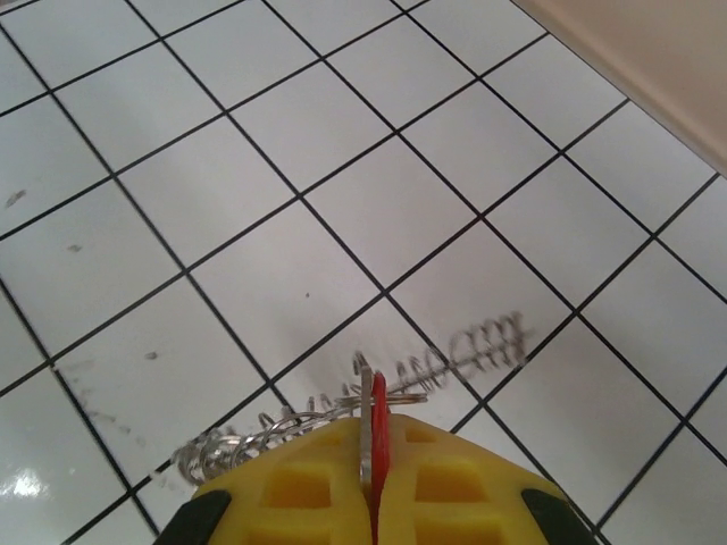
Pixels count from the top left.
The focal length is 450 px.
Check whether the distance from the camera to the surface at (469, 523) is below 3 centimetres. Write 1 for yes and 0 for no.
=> 0
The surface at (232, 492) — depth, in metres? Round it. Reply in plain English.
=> From the lens, the surface at (232, 492) is about 0.06 metres away.
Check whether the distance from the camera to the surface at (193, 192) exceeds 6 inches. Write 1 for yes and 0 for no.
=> 1
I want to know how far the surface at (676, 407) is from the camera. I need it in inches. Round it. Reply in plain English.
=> In this image, the depth of the surface at (676, 407) is roughly 12 inches.
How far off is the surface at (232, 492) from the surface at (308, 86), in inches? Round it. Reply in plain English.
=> distance from the surface at (308, 86) to the surface at (232, 492) is roughly 15 inches
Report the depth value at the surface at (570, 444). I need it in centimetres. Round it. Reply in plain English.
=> In this image, the depth of the surface at (570, 444) is roughly 29 centimetres.
